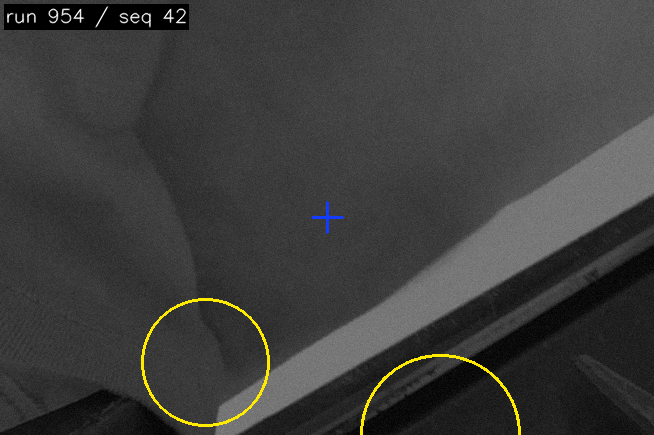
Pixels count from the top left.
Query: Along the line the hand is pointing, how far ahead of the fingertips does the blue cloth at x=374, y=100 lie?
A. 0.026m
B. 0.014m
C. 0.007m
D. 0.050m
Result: D
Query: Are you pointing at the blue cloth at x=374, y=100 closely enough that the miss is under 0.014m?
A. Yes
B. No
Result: B
